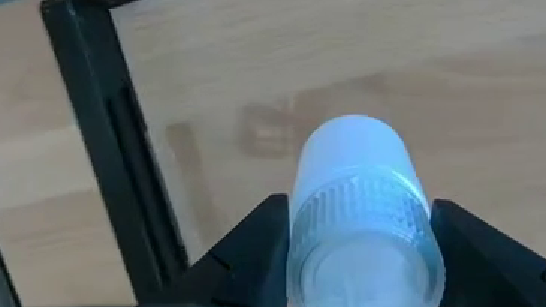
From where this photo was taken, how far away is the surface at [274, 81] (meters)? Reply in plain English. Answer: The range from the camera to the surface at [274, 81] is 0.180 meters.
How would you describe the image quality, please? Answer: The image is somewhat soft and blurry, with little fine detail.
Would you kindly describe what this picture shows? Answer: A whitish, cylindrical, bottle-like object with a ridged band is held between black gripper fingers above a light wood-grain surface, with a black bar-like object to the left.
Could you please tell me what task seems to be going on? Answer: Gripping a bottle-like object
Give me the depth of the white medicine bottle at pixel [356, 225]. Give it in meters. Reply in plain English. Answer: The photo places the white medicine bottle at pixel [356, 225] at a depth of 0.090 meters.
How long would a straight line from the surface at [33, 38] to the surface at [274, 81] be (meters)? Reply in plain English. Answer: The direct distance between the surface at [33, 38] and the surface at [274, 81] works out to 0.242 meters.
